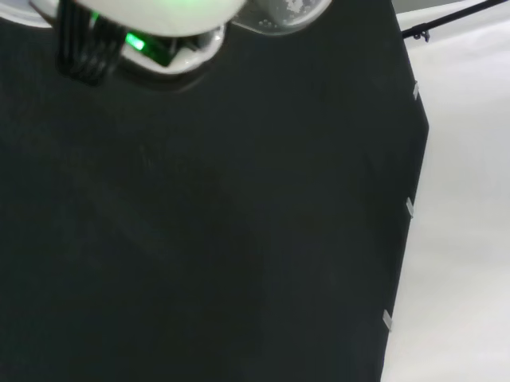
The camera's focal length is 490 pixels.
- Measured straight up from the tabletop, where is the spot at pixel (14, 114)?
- about 0.0 centimetres
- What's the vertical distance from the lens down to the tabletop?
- about 29.6 centimetres
